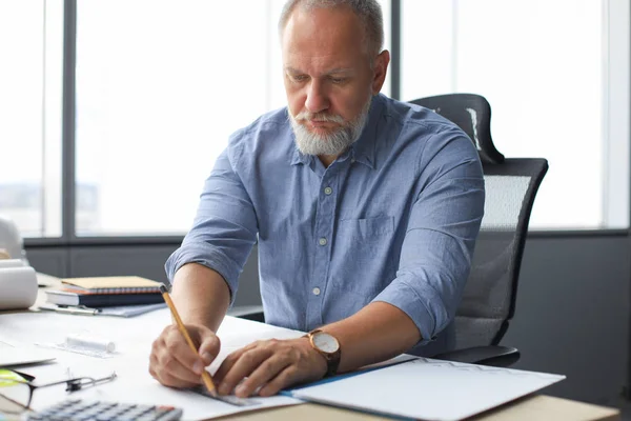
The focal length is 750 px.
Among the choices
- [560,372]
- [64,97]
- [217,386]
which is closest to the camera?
[217,386]

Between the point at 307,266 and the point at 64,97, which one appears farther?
the point at 64,97

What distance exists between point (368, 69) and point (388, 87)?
6.76ft

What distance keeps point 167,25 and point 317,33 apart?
5.70 ft

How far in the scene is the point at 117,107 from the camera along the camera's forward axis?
3.03 metres

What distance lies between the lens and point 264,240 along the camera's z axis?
1809mm

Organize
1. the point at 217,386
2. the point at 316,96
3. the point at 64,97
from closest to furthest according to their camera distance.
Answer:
the point at 217,386, the point at 316,96, the point at 64,97

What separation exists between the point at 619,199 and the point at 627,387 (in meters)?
1.04

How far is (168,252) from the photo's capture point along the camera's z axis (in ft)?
9.83

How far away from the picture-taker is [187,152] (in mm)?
3182

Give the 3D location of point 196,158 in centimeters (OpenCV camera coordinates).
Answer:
(-51, -22, 320)

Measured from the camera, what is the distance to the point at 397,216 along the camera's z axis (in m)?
1.67

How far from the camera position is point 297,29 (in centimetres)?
157

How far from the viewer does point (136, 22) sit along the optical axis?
10.0 ft

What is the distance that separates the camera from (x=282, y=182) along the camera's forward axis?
179 centimetres

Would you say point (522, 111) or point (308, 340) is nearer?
point (308, 340)

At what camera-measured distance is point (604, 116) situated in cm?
422

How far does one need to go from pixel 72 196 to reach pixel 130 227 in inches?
11.7

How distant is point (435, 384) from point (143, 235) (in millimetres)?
2147

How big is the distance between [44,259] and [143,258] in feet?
1.20

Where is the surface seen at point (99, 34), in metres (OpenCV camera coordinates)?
(-0.86, -0.70, 2.97)

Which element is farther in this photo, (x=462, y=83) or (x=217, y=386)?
(x=462, y=83)

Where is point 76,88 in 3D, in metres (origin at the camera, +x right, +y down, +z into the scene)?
(-0.92, -0.47, 2.89)
